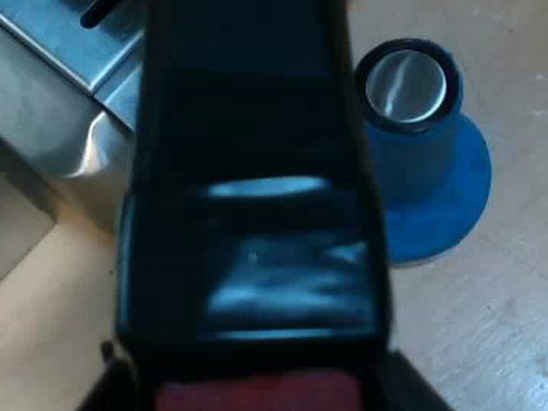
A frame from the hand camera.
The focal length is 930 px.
Q1. Work out which of pixel (449, 200) and pixel (372, 298) is closer to the camera.
A1. Pixel (372, 298).

Q2. At what distance from the camera does pixel (380, 258) appear? Round it.
A2. 9 centimeters.

Q3. Tell which is farther away: pixel (406, 108) or pixel (250, 104).
A3. Pixel (406, 108).

Q4. How far off is pixel (150, 189) from whoever took this picture? Round it.
A4. 9 centimeters.

Q5. distance camera pixel (324, 320)
Round it.
A5. 9 centimeters.

Q6. From pixel (250, 104), how far is pixel (324, 320)? Round it.
A6. 2 centimeters.

